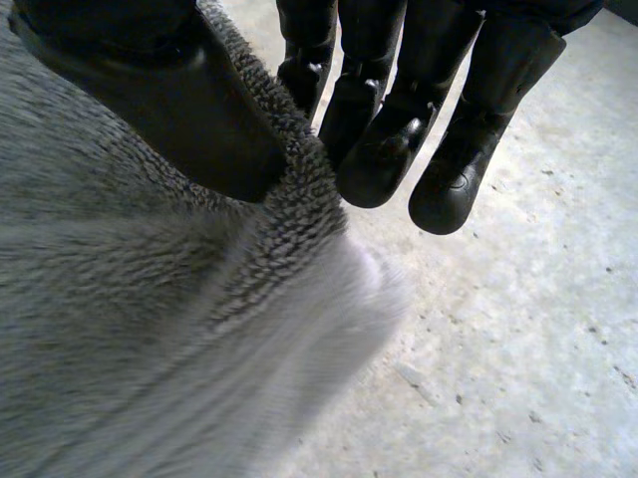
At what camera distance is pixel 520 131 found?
0.820 m

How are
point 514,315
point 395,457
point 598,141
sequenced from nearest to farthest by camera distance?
point 395,457
point 514,315
point 598,141

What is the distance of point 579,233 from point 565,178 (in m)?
0.128

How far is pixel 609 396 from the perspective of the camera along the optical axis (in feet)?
1.822

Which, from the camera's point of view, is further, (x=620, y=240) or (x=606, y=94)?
(x=606, y=94)

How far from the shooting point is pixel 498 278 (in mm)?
630

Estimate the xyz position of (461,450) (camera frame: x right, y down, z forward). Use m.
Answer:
(0.186, 0.275, 0.497)

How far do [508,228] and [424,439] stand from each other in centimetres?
38.7

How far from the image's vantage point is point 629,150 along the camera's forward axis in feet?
2.717

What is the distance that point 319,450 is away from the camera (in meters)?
0.479

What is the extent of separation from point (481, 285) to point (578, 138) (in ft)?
1.525

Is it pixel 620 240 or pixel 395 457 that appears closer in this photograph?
pixel 395 457

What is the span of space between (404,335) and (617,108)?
789mm

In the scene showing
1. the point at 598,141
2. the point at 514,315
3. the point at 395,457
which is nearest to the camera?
the point at 395,457

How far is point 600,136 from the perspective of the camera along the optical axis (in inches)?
33.17

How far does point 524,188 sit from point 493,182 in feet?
0.196

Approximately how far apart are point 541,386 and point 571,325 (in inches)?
4.78

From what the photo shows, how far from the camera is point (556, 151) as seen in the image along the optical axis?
0.800 meters

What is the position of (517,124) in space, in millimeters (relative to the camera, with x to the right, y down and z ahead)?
(430, -236, 829)

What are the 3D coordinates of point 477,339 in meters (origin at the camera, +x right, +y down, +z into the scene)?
(0.236, 0.151, 0.571)

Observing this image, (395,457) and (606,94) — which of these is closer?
(395,457)

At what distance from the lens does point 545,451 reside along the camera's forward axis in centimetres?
50.9

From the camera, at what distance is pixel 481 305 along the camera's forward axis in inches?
23.64
